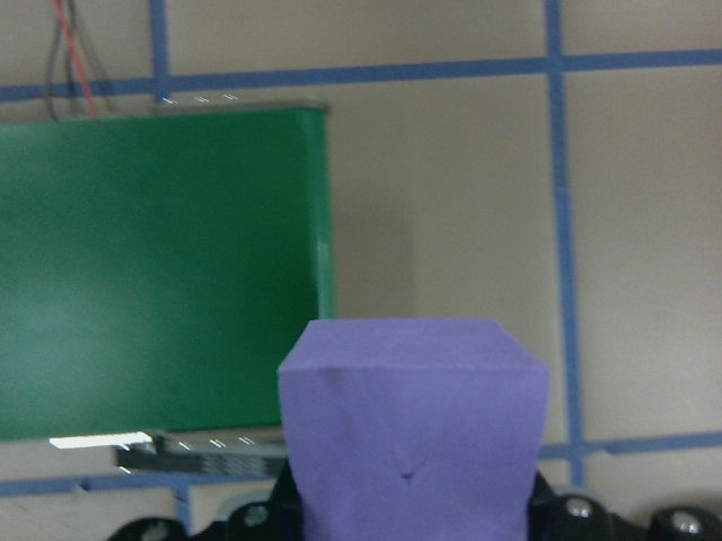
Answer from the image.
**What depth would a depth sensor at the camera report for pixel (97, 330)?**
~24.3 cm

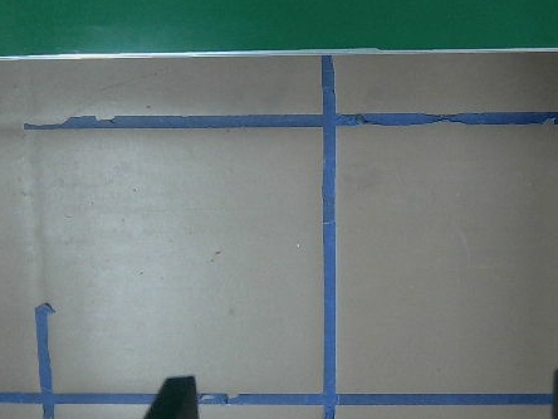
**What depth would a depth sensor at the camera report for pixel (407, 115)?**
~46.7 cm

